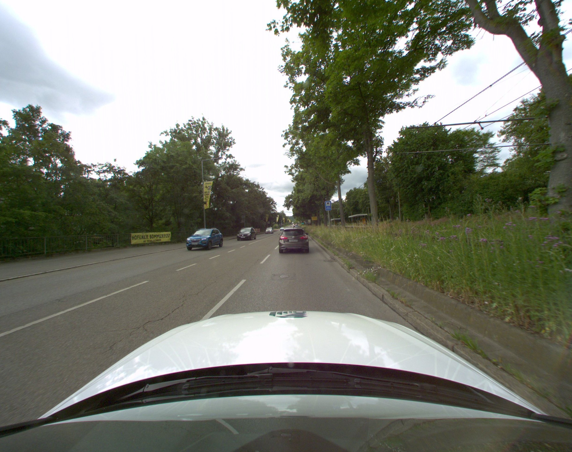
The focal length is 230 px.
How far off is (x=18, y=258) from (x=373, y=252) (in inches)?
685

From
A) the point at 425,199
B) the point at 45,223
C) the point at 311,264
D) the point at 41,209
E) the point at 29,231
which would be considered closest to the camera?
the point at 311,264

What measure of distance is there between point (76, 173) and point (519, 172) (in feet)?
108

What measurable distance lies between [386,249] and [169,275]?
262 inches

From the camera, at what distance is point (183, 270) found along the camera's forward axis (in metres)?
8.17

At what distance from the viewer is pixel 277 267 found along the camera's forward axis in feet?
28.2

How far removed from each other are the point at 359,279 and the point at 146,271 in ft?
23.6

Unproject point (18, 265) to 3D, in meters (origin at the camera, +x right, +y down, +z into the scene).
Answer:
(-12.65, 1.83, 10.59)

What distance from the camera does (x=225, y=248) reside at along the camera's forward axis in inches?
644

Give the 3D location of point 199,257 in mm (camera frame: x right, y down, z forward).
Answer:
(-4510, 1617, 11690)

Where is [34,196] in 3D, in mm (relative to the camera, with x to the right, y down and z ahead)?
(-14303, -1651, 12740)

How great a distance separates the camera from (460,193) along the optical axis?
29.0 meters

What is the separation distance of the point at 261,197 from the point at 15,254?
5939 cm

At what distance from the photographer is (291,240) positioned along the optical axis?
12.6m

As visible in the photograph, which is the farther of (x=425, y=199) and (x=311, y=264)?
(x=425, y=199)

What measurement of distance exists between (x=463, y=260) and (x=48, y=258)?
61.2 ft

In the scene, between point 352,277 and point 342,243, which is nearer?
point 352,277

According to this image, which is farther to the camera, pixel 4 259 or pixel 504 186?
pixel 504 186

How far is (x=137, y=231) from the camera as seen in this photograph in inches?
904

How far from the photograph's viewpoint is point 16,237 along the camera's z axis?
12229 mm

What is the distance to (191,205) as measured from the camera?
94.7ft

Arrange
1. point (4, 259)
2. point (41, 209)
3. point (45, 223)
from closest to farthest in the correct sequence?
point (4, 259), point (41, 209), point (45, 223)

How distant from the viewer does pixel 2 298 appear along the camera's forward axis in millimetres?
5048
